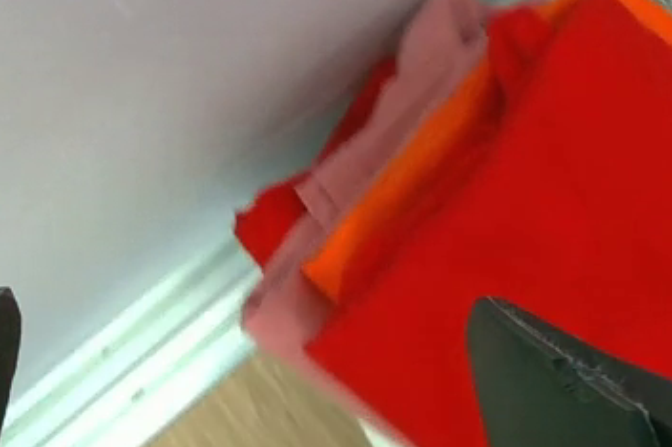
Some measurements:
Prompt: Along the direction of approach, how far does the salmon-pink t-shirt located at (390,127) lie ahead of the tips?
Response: The salmon-pink t-shirt located at (390,127) is 18.0 centimetres ahead.

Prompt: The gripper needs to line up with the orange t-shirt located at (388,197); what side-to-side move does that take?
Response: Around 5.4 centimetres to the right.

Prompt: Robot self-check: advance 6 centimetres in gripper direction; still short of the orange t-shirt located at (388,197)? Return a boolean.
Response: true

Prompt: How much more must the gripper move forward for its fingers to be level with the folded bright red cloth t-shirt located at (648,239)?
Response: 10.1 centimetres ahead.

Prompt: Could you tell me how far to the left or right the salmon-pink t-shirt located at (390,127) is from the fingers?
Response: Maybe 6.3 centimetres to the right.

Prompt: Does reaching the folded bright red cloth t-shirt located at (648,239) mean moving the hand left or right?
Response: Should be right.

